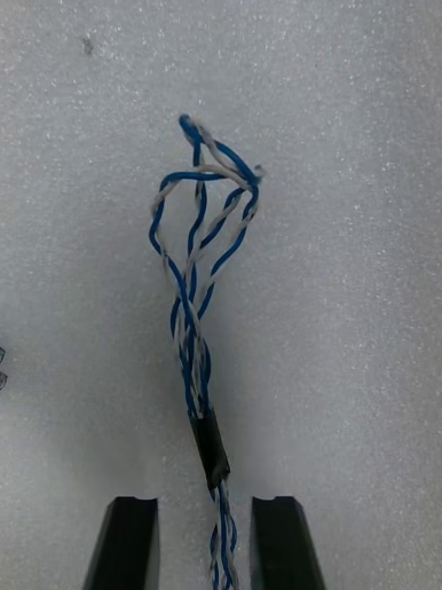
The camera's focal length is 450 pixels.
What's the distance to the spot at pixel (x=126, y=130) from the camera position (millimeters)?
87
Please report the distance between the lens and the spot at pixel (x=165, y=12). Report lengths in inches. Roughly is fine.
3
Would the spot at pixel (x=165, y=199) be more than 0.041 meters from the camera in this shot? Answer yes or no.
Yes.
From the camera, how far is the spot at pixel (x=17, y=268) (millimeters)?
94
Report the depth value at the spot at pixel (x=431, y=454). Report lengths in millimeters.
116
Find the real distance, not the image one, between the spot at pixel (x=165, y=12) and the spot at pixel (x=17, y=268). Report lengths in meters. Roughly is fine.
0.06
